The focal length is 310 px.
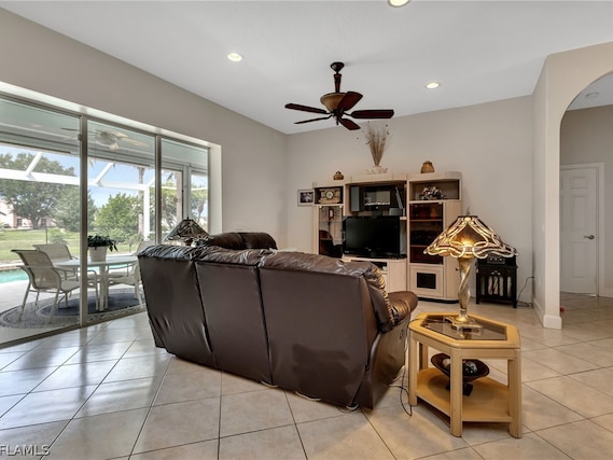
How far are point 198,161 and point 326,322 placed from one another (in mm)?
4096

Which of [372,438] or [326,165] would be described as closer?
[372,438]

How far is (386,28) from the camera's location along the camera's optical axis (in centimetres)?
295

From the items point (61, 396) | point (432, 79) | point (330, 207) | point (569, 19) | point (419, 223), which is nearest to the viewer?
point (61, 396)

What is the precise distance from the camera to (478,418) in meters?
1.67

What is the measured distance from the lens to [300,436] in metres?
1.71

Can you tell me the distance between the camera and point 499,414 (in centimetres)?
170

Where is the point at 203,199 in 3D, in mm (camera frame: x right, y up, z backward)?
(-1689, 495, -5169)

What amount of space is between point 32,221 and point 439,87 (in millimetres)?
5117

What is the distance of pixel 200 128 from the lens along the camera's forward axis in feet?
15.6

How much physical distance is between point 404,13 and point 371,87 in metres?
1.58

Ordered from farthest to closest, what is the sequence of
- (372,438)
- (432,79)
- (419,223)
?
(419,223) > (432,79) > (372,438)

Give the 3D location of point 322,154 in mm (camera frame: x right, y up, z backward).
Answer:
(336, 1527, -6289)

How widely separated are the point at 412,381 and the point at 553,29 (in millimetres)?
3496

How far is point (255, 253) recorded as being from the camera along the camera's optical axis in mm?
2118

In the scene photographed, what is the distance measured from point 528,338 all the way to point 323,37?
367cm

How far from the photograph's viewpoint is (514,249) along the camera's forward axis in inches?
179

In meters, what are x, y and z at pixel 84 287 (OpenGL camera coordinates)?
(-2.53, -0.65, -3.65)

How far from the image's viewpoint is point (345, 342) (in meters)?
1.81

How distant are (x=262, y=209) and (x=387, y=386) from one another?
443 cm

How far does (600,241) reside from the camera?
479 cm

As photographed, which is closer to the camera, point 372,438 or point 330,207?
point 372,438
